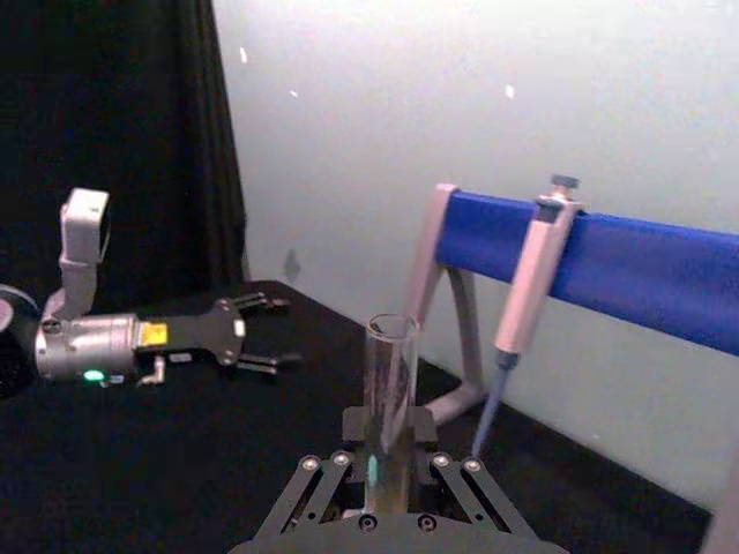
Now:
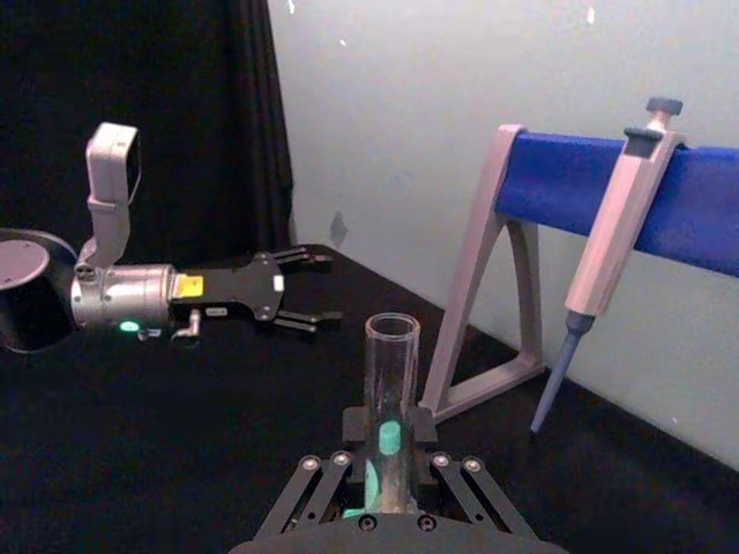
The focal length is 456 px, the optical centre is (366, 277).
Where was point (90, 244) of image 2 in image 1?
[57, 298]
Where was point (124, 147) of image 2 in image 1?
[97, 212]
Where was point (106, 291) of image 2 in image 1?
[72, 342]
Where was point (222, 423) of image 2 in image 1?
[184, 464]
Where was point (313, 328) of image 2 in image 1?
[273, 370]
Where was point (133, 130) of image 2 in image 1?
[104, 195]
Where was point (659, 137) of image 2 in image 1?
[562, 208]
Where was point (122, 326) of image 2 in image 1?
[87, 375]
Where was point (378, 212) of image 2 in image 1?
[329, 252]
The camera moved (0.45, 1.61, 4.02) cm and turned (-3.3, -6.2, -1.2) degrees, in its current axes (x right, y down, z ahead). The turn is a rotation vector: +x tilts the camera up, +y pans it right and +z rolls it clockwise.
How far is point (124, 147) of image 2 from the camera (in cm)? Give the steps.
Same point in image 1: (97, 212)
Lens distortion: small
Corrected for the turn = (97, 212) rotated by (3.3, 6.2, 1.2) degrees = (159, 184)
Parallax in y = 184 − 147 = 37 px
Pixels from centre = 184 − 277 = -93 px
Depth = (focal length × move down − pixels from centre × move ahead) / parallax = (456 × 1.61 − (-93) × 4.02) / 37 = (734.16 − (-373.86)) / 37 = 1108.02 / 37 = 29.9 cm
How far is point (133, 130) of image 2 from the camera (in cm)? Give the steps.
Same point in image 1: (104, 195)
Lens distortion: small
Corrected for the turn = (104, 195) rotated by (3.3, 6.2, 1.2) degrees = (165, 168)
Parallax in y = 168 − 130 = 38 px
Pixels from centre = 168 − 277 = -109 px
Depth = (focal length × move down − pixels from centre × move ahead) / parallax = (456 × 1.61 − (-109) × 4.02) / 38 = (734.16 − (-438.18)) / 38 = 1172.34 / 38 = 30.9 cm
